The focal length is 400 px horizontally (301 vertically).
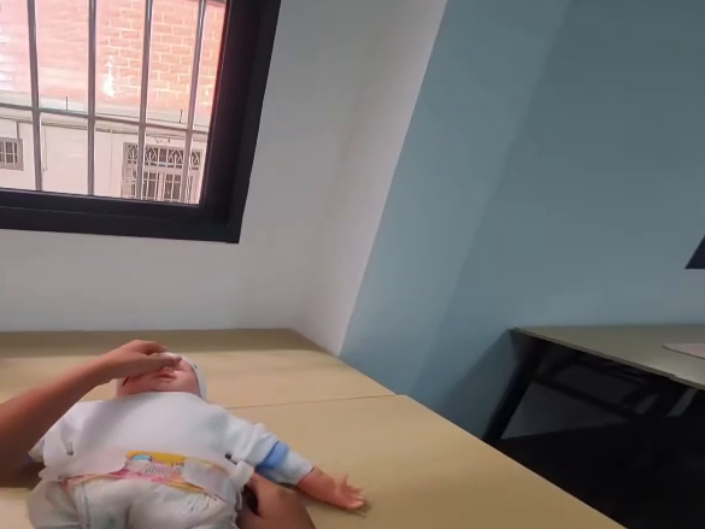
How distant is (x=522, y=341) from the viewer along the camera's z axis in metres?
1.57

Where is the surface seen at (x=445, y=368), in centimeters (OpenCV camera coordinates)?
(23.7, 37.5, 116.6)

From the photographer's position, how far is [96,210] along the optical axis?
72.0 cm

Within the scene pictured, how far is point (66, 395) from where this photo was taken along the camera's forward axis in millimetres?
256

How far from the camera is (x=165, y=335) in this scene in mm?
841

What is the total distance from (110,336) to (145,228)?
350 millimetres

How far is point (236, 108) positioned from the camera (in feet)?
2.72

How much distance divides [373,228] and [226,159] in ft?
1.18

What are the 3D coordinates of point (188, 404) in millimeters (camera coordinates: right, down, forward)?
(-171, 205, 388)

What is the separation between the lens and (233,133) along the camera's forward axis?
32.82 inches

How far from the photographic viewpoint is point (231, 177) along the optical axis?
85.5 cm

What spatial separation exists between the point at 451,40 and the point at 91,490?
1000 millimetres

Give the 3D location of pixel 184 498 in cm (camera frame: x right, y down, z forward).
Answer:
(-11.5, 23.1, 24.8)

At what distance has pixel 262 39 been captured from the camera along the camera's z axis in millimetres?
809

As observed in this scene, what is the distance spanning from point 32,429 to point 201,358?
50.0 cm

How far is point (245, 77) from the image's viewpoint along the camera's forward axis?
0.82 metres

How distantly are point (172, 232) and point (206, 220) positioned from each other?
84 mm
